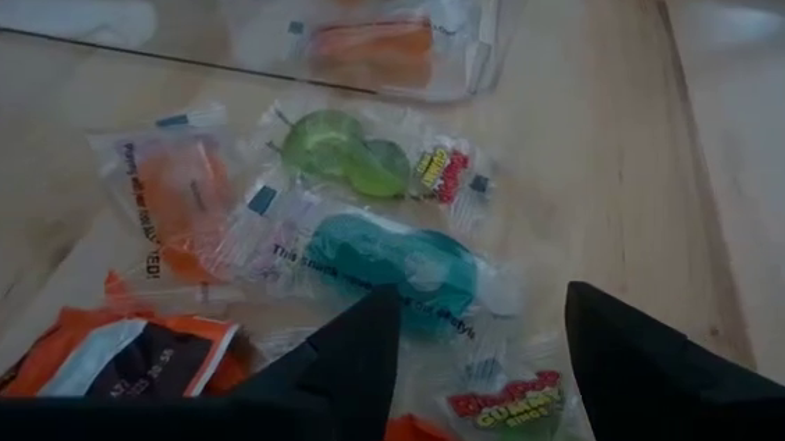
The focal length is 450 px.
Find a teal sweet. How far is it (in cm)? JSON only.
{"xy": [365, 256], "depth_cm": 11.4}
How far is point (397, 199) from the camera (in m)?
0.137
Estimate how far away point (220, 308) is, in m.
0.111
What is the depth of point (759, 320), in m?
0.126
